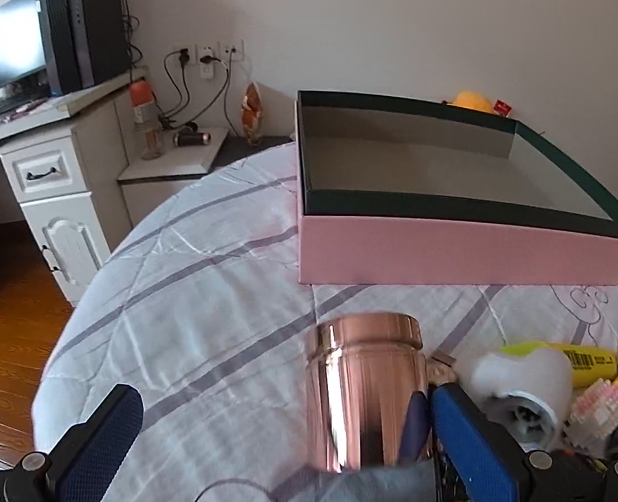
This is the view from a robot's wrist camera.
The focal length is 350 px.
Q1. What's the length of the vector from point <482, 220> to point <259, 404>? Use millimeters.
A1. 151

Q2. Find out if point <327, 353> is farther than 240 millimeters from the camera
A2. No

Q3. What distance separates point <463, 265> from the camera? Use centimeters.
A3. 19.6

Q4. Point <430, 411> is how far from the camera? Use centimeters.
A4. 10.5

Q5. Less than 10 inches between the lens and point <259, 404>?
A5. Yes

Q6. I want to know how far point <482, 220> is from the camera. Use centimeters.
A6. 17.8

